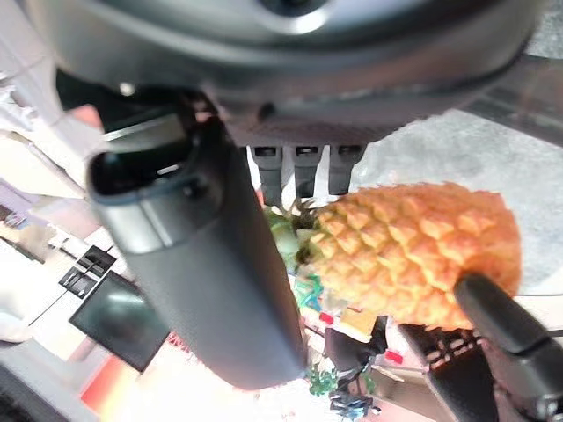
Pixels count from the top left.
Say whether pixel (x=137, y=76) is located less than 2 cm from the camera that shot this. no
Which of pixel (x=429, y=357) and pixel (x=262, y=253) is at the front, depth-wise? pixel (x=262, y=253)
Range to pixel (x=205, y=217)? 5.2 cm
